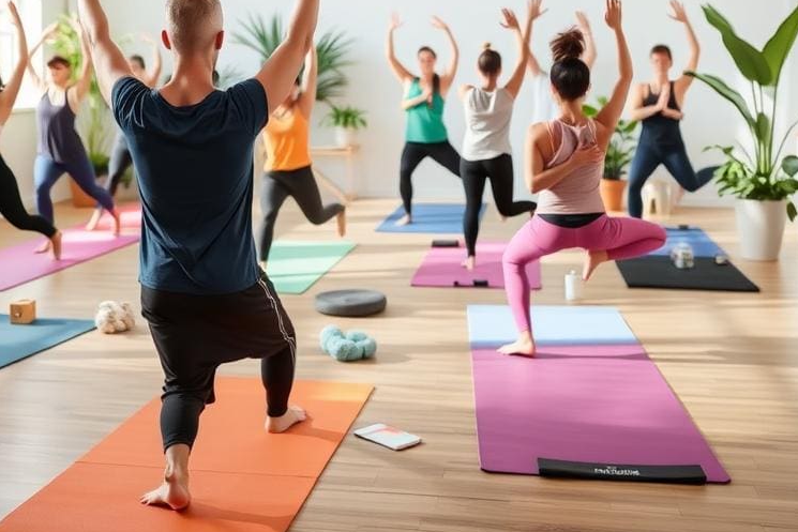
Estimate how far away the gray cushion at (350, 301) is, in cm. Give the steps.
Opposite edges: (314, 303), (387, 303)
Physical size ≈ 33.8 cm
Size in the image = 387 - 314 = 73 px
Focal length ≈ 1050 px
Distance from the camera = focal length × physical size / size in the image = 1050 × 33.8 / 73 = 486.2 cm
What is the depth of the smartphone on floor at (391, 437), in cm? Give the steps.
Opposite edges: (359, 428), (414, 447)
Physical size ≈ 17.9 cm
Size in the image = √((414 - 359)² + (447 - 428)²) = 58 px
Distance from the camera = focal length × physical size / size in the image = 1050 × 17.9 / 58 = 324.1 cm
